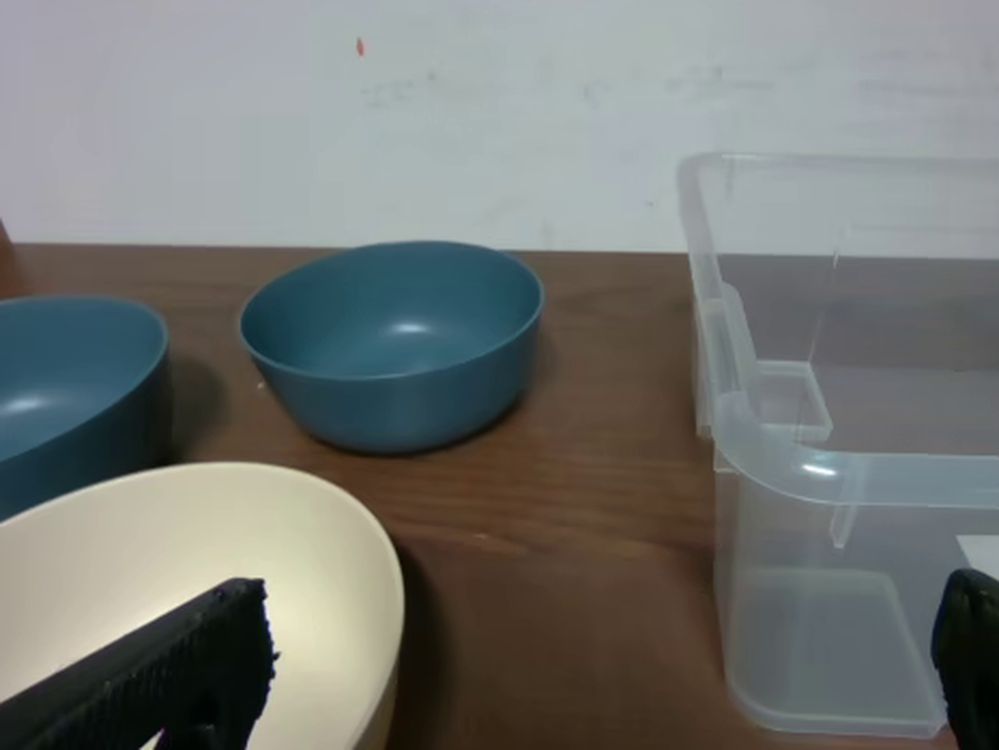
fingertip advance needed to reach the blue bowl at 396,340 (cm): 35
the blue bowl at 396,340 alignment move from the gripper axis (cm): left 13 and down 12
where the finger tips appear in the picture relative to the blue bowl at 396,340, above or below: below
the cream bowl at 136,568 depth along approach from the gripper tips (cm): 13
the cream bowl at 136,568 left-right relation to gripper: left
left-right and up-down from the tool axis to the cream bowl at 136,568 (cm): left 17 and down 12
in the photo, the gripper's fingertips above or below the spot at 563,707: above
